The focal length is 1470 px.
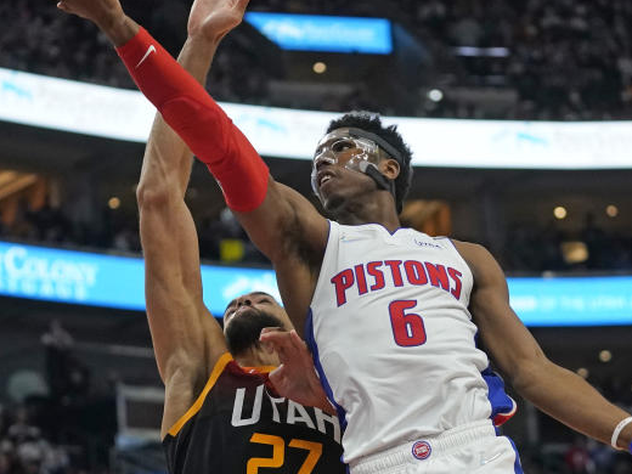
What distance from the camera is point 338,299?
4002 millimetres

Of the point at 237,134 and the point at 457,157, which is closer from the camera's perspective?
the point at 237,134

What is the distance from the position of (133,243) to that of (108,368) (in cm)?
263

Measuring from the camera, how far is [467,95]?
30465 millimetres

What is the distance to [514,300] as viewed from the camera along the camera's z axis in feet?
90.2

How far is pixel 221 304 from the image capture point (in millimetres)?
25799

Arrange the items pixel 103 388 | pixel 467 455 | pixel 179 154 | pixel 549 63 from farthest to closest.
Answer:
1. pixel 549 63
2. pixel 103 388
3. pixel 179 154
4. pixel 467 455

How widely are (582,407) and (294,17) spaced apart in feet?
90.4

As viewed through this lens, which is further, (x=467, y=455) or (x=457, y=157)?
(x=457, y=157)

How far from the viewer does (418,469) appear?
375cm

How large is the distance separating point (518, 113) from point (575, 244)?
373 cm

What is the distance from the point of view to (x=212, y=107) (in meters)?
3.83

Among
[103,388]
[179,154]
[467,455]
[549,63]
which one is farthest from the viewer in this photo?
[549,63]

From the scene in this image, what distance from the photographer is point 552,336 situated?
2856cm

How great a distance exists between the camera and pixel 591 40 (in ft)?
102

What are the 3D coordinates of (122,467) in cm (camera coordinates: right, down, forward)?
(-266, 316, 2015)

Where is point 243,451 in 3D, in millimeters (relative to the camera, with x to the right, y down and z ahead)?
(-217, 643, 4397)

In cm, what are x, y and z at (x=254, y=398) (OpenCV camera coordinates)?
(-19, 49, 450)

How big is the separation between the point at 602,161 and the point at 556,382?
24946 millimetres

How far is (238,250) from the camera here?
85.9 ft

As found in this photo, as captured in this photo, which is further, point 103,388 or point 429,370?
point 103,388

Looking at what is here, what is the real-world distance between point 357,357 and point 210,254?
22.3m

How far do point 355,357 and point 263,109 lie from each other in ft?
74.3
